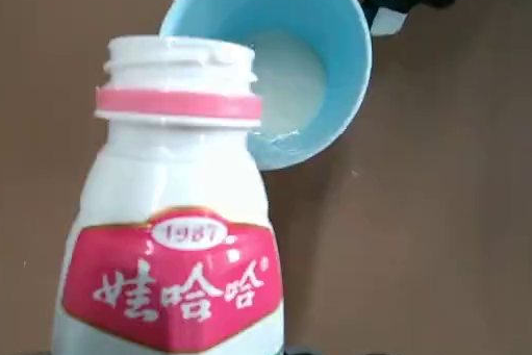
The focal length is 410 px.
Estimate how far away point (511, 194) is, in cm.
20.7
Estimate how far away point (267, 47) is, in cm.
20.7
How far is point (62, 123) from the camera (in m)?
0.250
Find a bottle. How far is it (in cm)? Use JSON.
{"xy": [175, 279], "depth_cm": 7.7}
